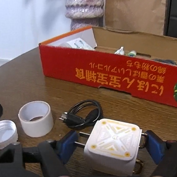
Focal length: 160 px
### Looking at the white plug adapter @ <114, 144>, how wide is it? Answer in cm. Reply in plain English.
To fit around the white plug adapter @ <114, 144>, the fingers should spread 3.9cm.

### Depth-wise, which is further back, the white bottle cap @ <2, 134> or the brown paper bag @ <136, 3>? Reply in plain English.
Between the white bottle cap @ <2, 134> and the brown paper bag @ <136, 3>, the one lying at greater depth is the brown paper bag.

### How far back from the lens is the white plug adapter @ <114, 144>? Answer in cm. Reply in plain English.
The z-distance from the camera to the white plug adapter @ <114, 144> is 11.6cm.

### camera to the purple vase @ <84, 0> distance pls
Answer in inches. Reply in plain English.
Seen from the camera, the purple vase @ <84, 0> lies at a depth of 17.1in.

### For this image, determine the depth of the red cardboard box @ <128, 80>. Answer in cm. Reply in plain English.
Relative to the camera, the red cardboard box @ <128, 80> sits at a depth of 25.4cm.

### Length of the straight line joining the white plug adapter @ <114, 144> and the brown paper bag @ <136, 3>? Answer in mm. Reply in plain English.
Measured in 3D, the distance from the white plug adapter @ <114, 144> to the brown paper bag @ <136, 3> is 474mm.

